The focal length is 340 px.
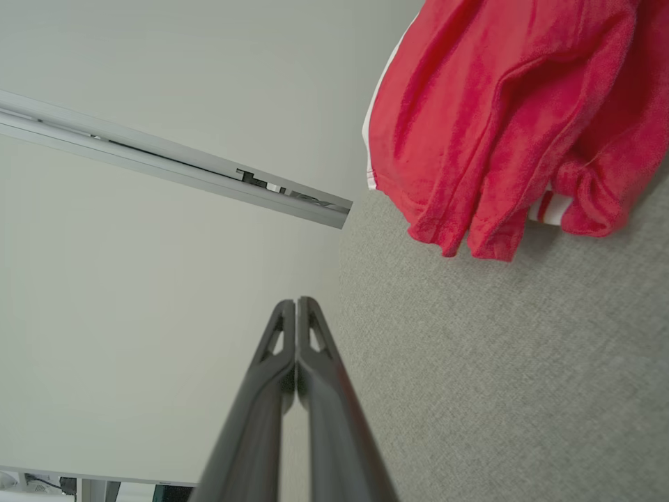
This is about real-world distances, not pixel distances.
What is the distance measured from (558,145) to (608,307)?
6.9cm

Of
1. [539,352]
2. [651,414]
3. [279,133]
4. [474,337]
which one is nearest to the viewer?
[651,414]

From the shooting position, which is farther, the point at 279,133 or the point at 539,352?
the point at 279,133

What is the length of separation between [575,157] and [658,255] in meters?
0.05

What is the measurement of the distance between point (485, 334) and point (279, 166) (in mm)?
574

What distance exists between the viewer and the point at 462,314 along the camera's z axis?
22.6 centimetres

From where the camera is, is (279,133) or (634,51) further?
(279,133)

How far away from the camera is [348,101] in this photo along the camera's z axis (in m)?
0.67

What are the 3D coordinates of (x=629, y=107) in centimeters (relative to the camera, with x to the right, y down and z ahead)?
(11.6, -5.6, 14.9)

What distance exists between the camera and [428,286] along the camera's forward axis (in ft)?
0.89

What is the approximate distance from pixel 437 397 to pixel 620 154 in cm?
15.9

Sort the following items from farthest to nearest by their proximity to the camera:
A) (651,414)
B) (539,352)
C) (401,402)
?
(401,402), (539,352), (651,414)

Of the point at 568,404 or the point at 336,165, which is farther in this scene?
the point at 336,165

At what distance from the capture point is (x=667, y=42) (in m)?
0.14

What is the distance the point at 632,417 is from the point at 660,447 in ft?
0.04

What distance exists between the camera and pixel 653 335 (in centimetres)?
13.1

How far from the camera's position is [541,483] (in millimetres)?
149

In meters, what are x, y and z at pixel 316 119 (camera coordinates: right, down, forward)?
(-0.037, -0.250, 0.676)

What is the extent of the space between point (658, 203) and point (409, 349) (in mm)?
174

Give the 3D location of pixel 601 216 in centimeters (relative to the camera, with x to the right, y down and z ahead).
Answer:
(10.3, -1.3, 14.4)

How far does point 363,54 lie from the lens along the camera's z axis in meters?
0.65

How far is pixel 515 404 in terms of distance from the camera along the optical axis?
0.565 ft

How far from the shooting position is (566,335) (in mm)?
160
